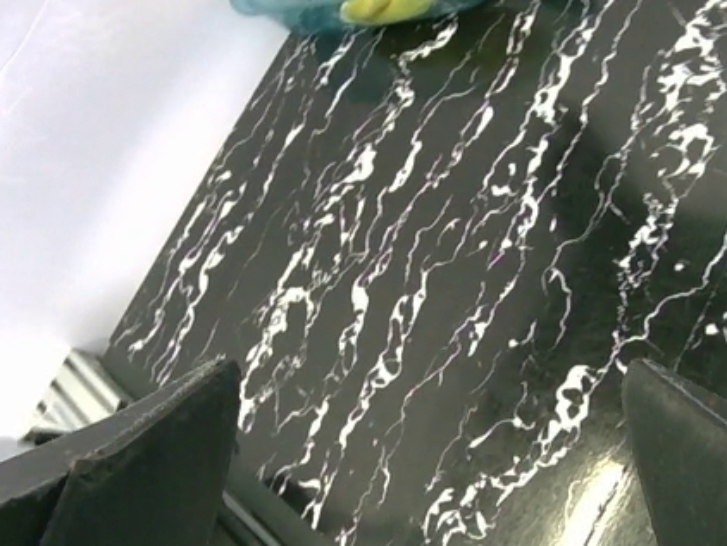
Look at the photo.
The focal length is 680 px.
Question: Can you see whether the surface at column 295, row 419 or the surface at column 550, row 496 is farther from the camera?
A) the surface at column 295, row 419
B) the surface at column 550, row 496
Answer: A) the surface at column 295, row 419

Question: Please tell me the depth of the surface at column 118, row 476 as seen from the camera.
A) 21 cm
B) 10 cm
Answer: B) 10 cm

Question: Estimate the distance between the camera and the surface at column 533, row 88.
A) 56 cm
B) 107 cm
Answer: A) 56 cm

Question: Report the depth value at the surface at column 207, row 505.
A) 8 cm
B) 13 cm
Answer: B) 13 cm

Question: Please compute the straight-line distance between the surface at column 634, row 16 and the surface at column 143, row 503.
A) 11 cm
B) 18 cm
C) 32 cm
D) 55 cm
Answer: D) 55 cm

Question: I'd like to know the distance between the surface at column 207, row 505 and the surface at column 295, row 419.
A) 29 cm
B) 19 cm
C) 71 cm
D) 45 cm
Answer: D) 45 cm

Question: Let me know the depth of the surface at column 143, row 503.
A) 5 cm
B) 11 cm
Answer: B) 11 cm

